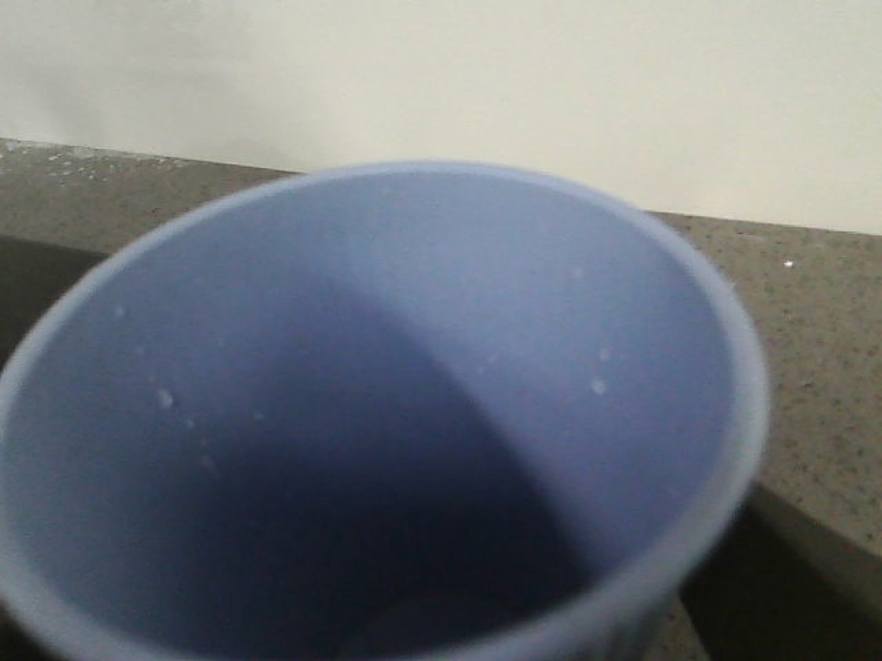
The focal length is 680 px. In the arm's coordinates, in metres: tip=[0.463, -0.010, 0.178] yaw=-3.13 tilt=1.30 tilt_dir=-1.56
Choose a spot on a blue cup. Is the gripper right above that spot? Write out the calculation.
Blue cup: pixel (436, 412)
Spot straight below the gripper: (456, 646)
Offset right in the image: about -0.003 m
Offset up in the image: about 0.014 m
Image right, in the arm's axes = (cos(yaw), sin(yaw)) = (cos(-3.13), sin(-3.13)) = (-1.000, -0.012)
Image up, in the arm's axes = (-sin(yaw), cos(yaw)) = (0.012, -1.000)
Move = offset right * image right + offset up * image up = -0.003 * (-1.000, -0.012) + 0.014 * (0.012, -1.000) = (0.003, -0.014) m
Target = tip + move = (0.463, -0.010) + (0.003, -0.014) = (0.466, -0.024) m
Length of the move = sqrt(0.003^2 + (-0.014)^2) = 0.014 m
Lined up (within 0.02 m)? 0.014 < 0.02, so yes
